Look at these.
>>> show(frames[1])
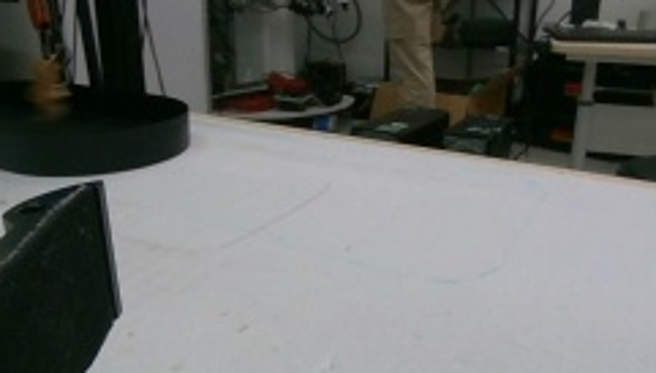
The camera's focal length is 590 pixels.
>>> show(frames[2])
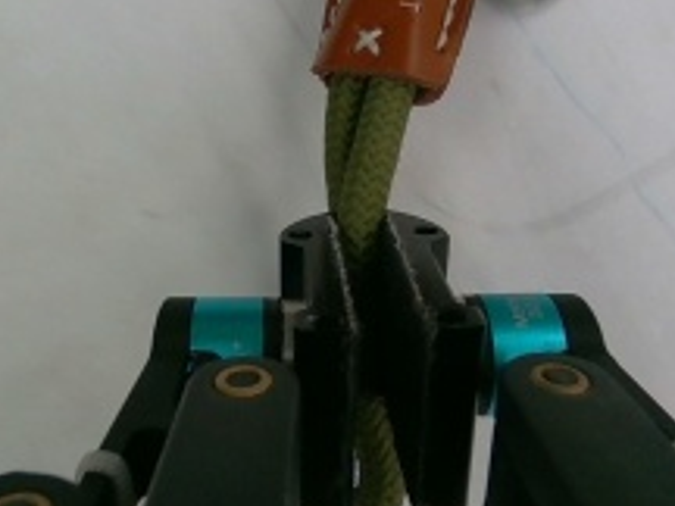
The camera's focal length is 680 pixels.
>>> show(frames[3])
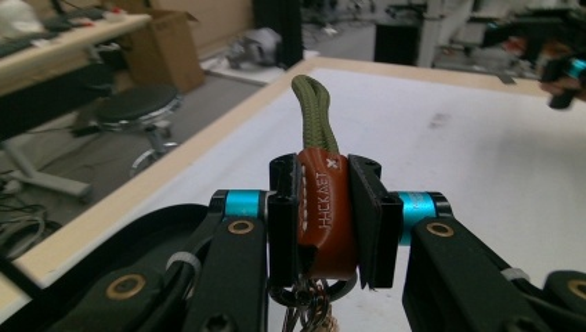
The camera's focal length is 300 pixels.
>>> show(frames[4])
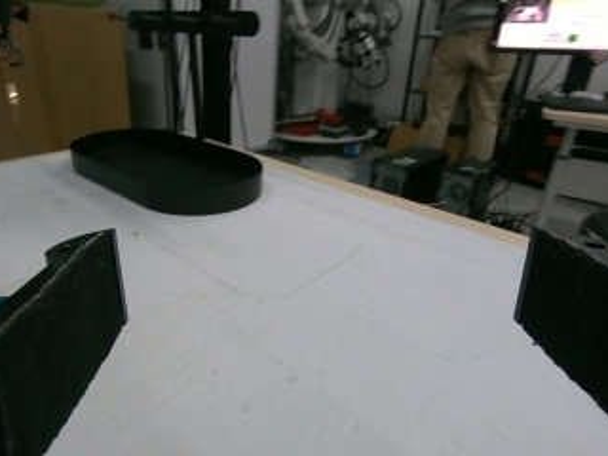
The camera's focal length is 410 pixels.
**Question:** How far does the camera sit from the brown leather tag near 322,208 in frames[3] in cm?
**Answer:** 9 cm.

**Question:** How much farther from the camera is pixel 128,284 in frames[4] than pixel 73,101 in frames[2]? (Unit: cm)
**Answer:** 18 cm.

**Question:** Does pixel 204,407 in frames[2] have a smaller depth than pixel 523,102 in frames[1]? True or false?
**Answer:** True.

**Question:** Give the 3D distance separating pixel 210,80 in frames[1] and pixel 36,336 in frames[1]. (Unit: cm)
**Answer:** 295 cm.

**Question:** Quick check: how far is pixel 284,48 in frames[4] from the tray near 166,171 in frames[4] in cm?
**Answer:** 275 cm.

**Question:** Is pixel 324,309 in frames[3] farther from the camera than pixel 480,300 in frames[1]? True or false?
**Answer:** False.

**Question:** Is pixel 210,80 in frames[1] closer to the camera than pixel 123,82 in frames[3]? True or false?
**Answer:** False.

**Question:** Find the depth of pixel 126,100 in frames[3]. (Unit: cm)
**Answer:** 113 cm.

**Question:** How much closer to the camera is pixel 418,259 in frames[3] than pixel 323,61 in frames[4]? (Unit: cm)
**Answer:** 304 cm.

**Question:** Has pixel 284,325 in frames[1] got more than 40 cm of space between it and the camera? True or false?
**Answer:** False.

